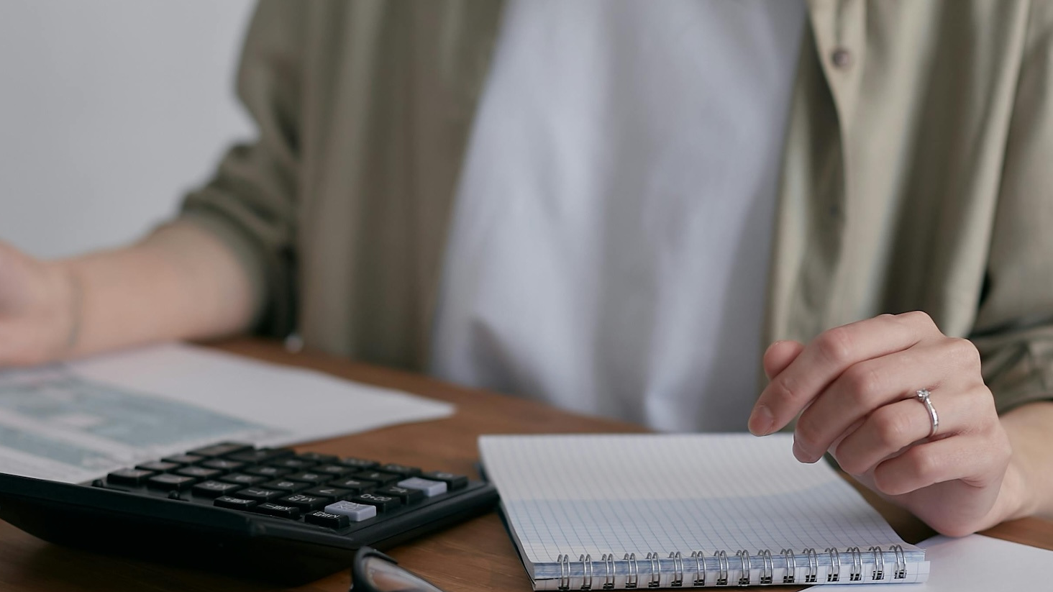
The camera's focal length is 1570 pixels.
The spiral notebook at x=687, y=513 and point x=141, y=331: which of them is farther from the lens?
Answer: point x=141, y=331
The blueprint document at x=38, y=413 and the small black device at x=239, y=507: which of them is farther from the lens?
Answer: the blueprint document
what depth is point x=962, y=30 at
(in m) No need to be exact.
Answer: about 0.75 metres
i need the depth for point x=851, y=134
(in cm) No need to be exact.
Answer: about 77 centimetres
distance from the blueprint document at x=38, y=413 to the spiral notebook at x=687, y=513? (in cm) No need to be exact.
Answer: about 31 centimetres
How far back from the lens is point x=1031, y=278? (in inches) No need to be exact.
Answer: about 29 inches
